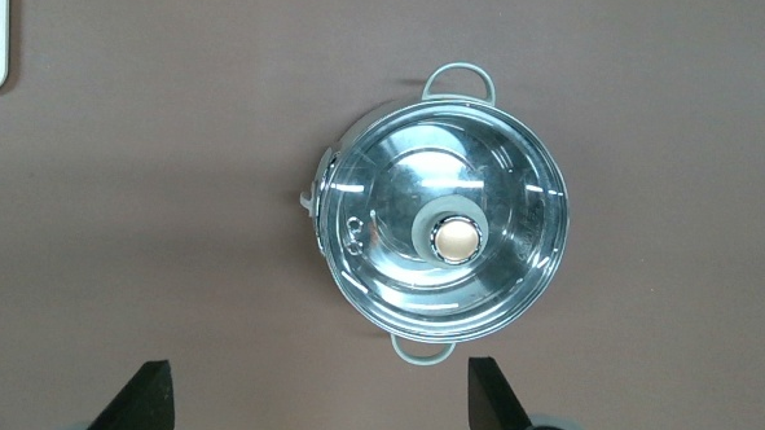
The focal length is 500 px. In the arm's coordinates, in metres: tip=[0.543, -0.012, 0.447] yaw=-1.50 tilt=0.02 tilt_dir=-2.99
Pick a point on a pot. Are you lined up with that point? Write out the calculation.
Pot: at (435, 202)
Where the gripper would land: (339, 198)
Gap right in the image ≈ 0.088 m
Gap up in the image ≈ 0.002 m
Image right, in the arm's axes = (cos(yaw), sin(yaw)) = (cos(-1.50), sin(-1.50)) = (0.071, -0.997)
Image up, in the arm's axes = (-sin(yaw), cos(yaw)) = (0.997, 0.071)
Move = gap right · image right + gap up · image up = 0.088 · (0.071, -0.997) + 0.002 · (0.997, 0.071) = (0.008, -0.088) m
Target = tip + move = (0.543, -0.012) + (0.008, -0.088) = (0.551, -0.100) m
Length of the move = √(0.008² + (-0.088)²) = 0.088 m
Lined up (within 0.02 m)? 0.088 ≥ 0.02, so no
